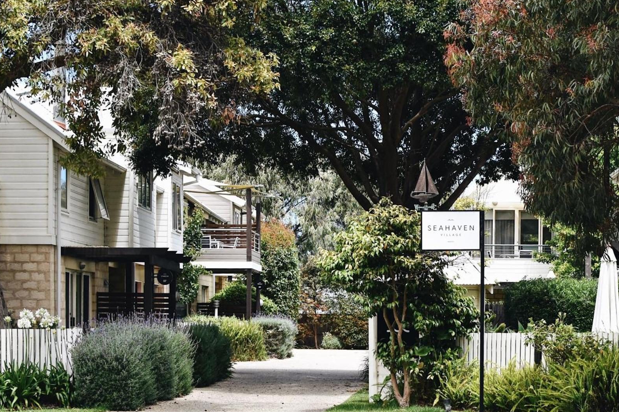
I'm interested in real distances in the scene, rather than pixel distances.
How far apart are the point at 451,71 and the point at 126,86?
17.0 ft

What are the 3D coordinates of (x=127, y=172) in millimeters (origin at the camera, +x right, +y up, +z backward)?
(-5243, 964, -27230)

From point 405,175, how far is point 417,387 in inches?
366

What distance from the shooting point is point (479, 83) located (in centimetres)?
1310

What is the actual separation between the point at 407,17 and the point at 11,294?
37.6 feet

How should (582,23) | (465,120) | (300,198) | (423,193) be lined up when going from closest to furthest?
1. (582,23)
2. (423,193)
3. (465,120)
4. (300,198)

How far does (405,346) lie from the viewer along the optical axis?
14753mm

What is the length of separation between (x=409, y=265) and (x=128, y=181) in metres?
15.0

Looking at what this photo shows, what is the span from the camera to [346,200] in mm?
51763

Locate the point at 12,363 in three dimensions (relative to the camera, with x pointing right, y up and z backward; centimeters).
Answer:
(-460, -244, -1463)

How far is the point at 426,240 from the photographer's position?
42.8 ft

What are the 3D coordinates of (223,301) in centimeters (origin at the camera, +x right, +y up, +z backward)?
(-355, -398, -3931)

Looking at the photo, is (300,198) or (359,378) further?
(300,198)

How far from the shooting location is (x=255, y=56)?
1678 centimetres

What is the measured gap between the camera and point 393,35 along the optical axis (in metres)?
18.3

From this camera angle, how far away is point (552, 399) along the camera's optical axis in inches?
516

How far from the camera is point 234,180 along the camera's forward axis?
50269 millimetres

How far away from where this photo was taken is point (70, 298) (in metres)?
24.1

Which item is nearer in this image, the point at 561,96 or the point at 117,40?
the point at 561,96

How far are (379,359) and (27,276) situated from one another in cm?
1069

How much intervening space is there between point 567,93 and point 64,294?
15.1 metres

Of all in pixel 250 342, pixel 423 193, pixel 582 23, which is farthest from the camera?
pixel 250 342

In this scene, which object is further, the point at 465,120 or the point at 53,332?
the point at 465,120
